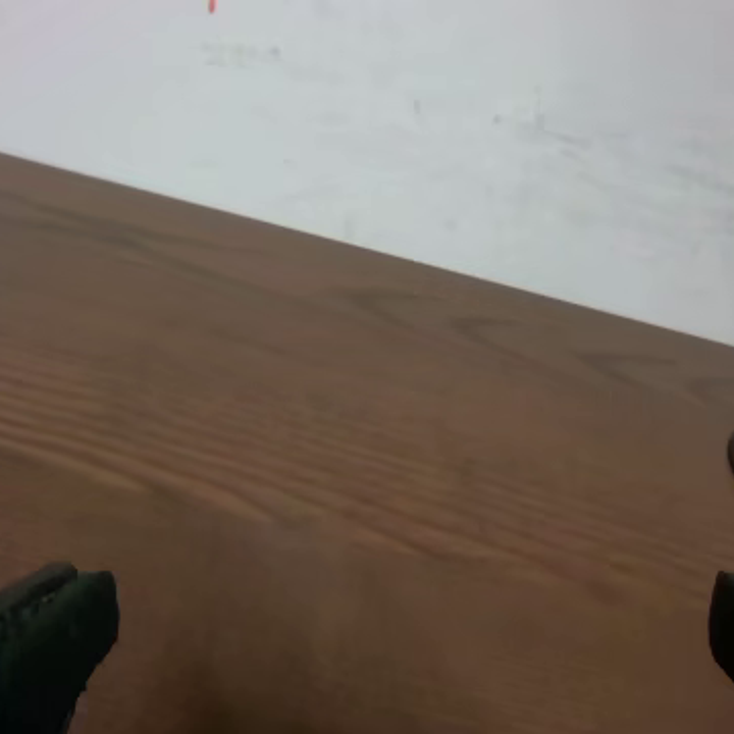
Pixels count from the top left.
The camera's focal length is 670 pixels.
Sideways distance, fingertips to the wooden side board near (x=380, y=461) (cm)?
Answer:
2.2 to the left
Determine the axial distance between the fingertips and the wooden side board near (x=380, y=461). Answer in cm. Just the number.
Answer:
24.2
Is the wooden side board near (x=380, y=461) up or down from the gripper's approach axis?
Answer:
down
